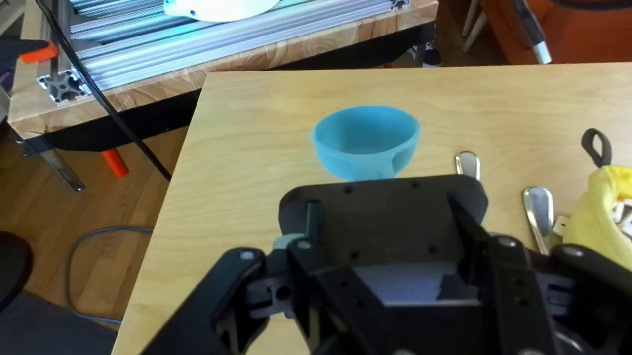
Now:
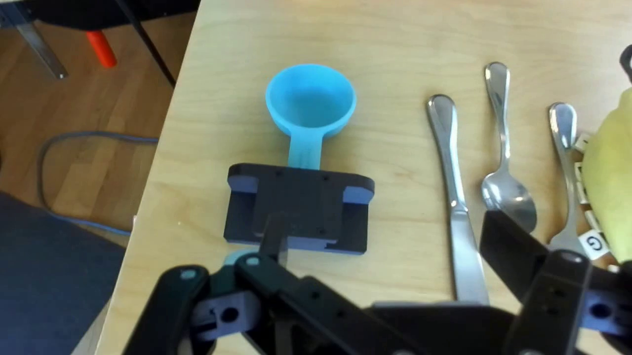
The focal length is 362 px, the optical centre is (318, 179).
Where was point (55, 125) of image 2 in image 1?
[84, 224]
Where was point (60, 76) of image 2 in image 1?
[78, 189]
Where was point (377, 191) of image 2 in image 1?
hidden
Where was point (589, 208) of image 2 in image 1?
hidden
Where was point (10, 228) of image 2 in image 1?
[36, 330]
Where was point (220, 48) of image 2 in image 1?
[206, 163]
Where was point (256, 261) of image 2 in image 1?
on the gripper
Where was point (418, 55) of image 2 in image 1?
hidden
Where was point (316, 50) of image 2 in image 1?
[293, 157]
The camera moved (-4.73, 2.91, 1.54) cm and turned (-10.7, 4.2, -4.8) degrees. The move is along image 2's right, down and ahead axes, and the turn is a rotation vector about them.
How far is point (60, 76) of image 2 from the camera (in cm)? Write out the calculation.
In image 1: (78, 189)
Lens distortion: small
With the camera's turn undone = (78, 189) rotated by (10.7, -4.2, 4.8) degrees = (36, 97)
Disparity in x = 36 − 60 = -24 px
Pixels from centre = 36 − 318 = -282 px
Depth = (focal length × move right − pixels from centre × move ahead) / disparity = (362 × (-4.73) − (-282) × 1.54) / (-24) = (-1712.26 − (-434.28)) / (-24) = -1277.98 / (-24) = 53.2 cm
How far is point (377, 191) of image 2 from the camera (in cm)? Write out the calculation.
In image 1: hidden, so can't triangulate
Estimated depth ≈ 28.3 cm
